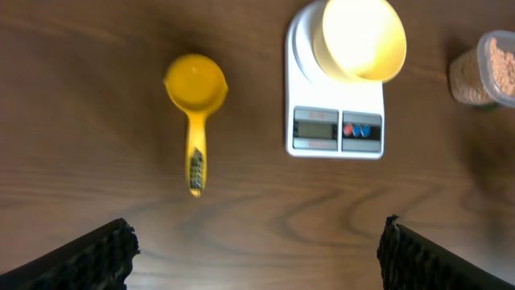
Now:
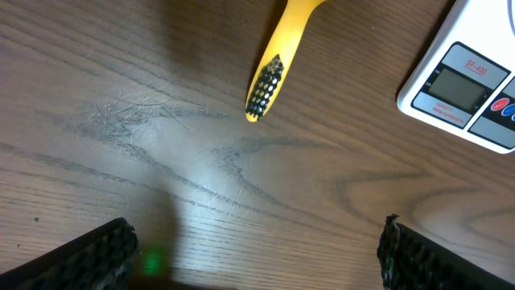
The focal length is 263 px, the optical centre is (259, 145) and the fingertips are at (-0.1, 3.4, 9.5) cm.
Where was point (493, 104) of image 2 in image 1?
[344, 130]
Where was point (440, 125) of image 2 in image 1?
[321, 153]
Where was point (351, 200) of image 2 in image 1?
[295, 231]
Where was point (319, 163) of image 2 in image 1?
[257, 210]
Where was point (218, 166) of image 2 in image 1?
[187, 238]
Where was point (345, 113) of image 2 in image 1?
[257, 169]
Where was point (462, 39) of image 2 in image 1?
[297, 104]
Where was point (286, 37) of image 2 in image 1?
[196, 136]
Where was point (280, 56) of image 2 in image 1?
[196, 147]
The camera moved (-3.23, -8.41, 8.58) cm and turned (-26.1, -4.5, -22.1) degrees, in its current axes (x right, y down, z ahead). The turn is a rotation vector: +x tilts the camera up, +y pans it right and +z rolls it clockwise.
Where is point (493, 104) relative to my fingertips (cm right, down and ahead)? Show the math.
In image 1: (344, 130)
Lens distortion: small
Corrected for the turn = (344, 130) rotated by (26.1, 4.5, 22.1) degrees = (403, 43)
Shift in x = 403 - 493 = -90 px
Pixels from centre = 403 - 259 = 144 px
Depth = (focal length * move right - pixels from centre * move ahead) / shift = (263 * (-3.23) - 144 * 8.58) / (-90) = (-849.49 - 1235.52) / (-90) = -2085.01 / (-90) = 23.2 cm
Right of the camera ~ 21.0 cm
Down from the camera ~ -3.7 cm
From the fingertips = (right, down, depth) - fingertips = (21.0, -3.7, 23.2) - (-0.1, 3.4, 9.5) = (21.1, -7.1, 13.7) cm
Between the fingers? no
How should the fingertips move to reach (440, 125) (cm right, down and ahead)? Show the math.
In image 1: (321, 153)
Lens distortion: small
Corrected for the turn = (321, 153) rotated by (26.1, 4.5, 22.1) degrees = (365, 59)
Shift in x = 365 - 440 = -75 px
Pixels from centre = 365 - 259 = 106 px
Depth = (focal length * move right - pixels from centre * move ahead) / shift = (263 * (-3.23) - 106 * 8.58) / (-75) = (-849.49 - 909.48) / (-75) = -1758.97 / (-75) = 23.5 cm
Right of the camera ~ 16.4 cm
Down from the camera ~ -1.8 cm
From the fingertips = (right, down, depth) - fingertips = (16.4, -1.8, 23.5) - (-0.1, 3.4, 9.5) = (16.5, -5.2, 14.0) cm
Between the fingers? no
